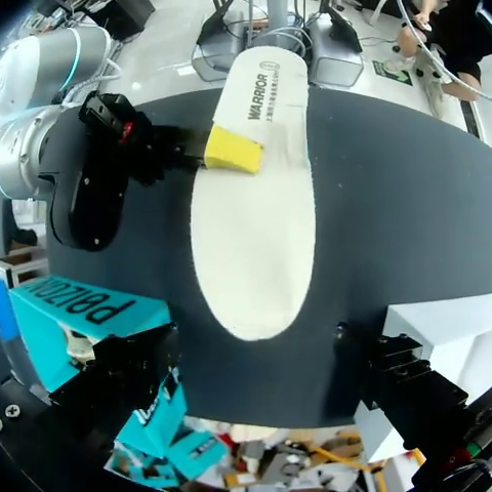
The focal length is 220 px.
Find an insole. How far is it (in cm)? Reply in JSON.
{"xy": [255, 204], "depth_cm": 13.9}
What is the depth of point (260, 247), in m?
0.140
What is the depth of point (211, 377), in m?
0.365
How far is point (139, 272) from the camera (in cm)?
34.8
